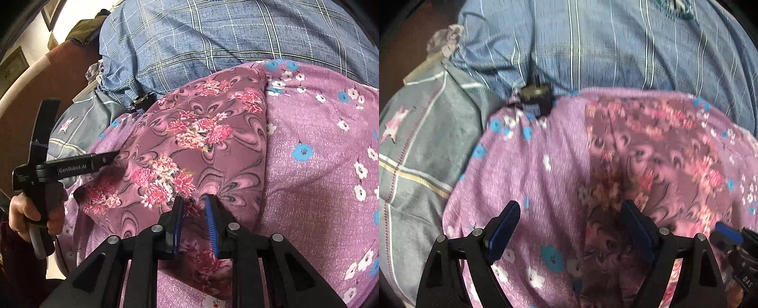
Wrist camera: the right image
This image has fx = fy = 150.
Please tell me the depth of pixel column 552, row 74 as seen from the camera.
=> 27.2 cm
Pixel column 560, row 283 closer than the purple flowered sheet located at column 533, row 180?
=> yes
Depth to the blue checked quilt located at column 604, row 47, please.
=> 22.4 cm
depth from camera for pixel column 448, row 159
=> 16.5 cm
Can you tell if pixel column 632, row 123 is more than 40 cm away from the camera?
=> no
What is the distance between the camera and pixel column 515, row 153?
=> 19.5 cm
